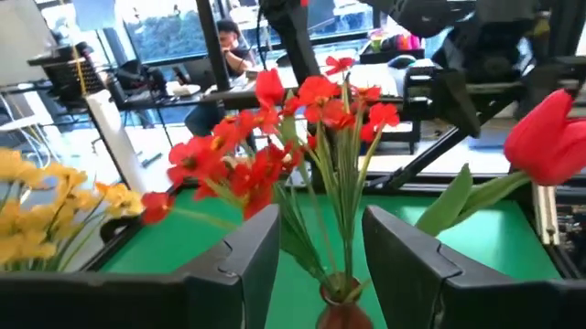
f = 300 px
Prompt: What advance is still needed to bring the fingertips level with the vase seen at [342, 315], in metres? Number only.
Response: 0.135

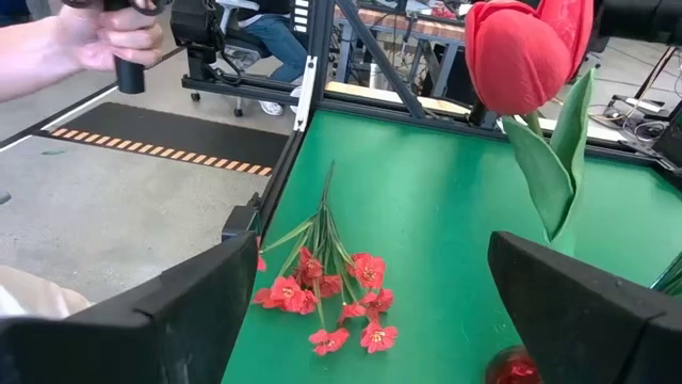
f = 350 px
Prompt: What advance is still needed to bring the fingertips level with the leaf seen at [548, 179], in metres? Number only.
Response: 0.057

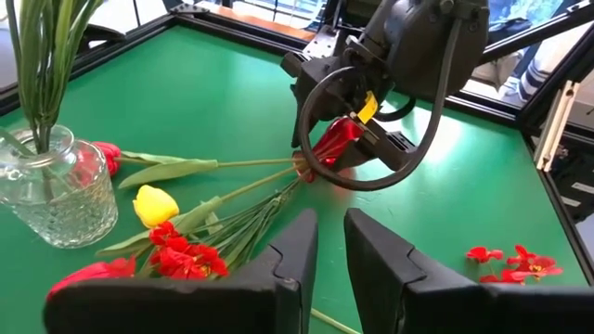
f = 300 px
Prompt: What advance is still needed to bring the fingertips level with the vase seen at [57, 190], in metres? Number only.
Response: 0.102

